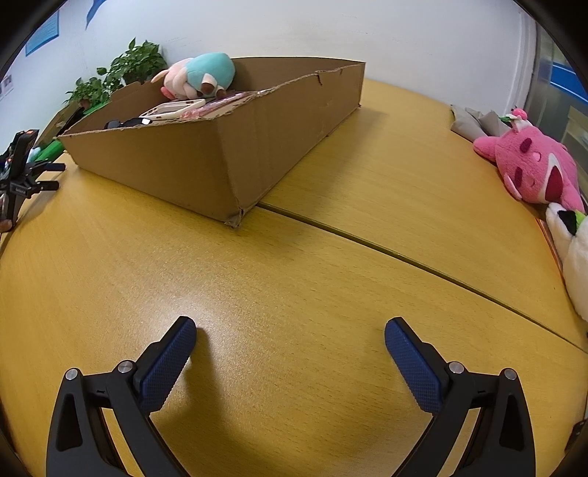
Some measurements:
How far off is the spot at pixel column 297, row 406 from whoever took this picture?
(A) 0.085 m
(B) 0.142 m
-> A
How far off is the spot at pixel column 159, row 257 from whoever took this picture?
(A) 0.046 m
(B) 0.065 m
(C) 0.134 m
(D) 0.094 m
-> C
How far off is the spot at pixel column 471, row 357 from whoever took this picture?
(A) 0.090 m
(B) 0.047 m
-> A
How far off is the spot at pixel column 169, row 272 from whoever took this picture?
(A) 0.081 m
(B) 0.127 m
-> B
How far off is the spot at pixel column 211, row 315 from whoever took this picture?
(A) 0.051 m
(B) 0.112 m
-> B
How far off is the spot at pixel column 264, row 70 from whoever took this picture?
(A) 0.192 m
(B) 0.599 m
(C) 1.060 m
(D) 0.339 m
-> D
